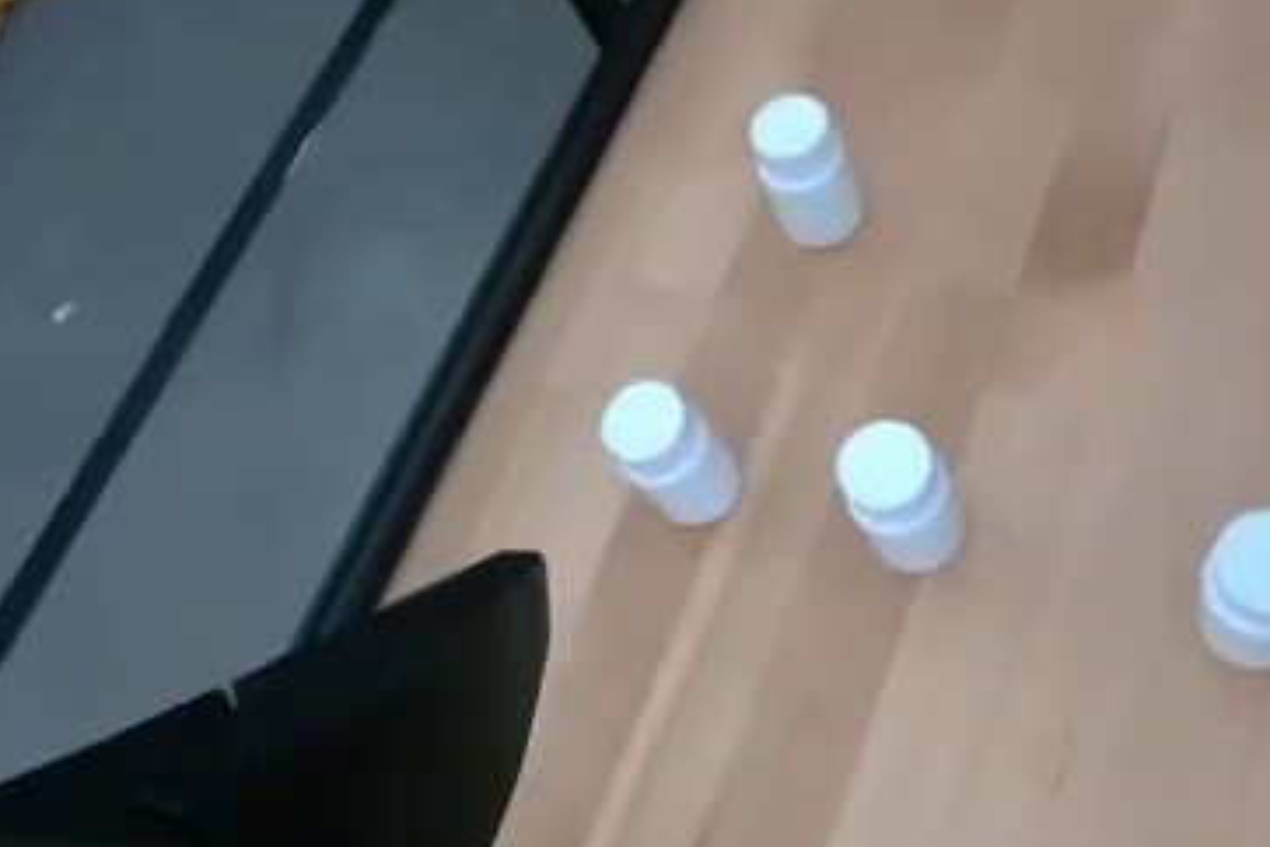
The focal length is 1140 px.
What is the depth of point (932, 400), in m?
0.509
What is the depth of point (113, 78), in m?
2.329
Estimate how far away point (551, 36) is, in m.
2.023
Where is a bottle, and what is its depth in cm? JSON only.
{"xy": [676, 463], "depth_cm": 46.2}
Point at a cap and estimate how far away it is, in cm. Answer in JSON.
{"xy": [886, 463], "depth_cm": 42.1}
